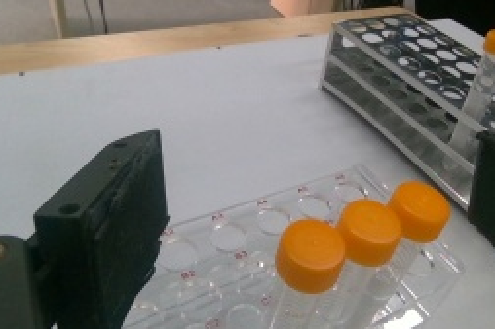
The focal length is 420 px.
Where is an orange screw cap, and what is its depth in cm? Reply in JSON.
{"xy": [419, 203], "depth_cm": 14.8}
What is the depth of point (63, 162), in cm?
30.9
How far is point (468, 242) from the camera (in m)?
0.30
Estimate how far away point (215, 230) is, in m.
0.19
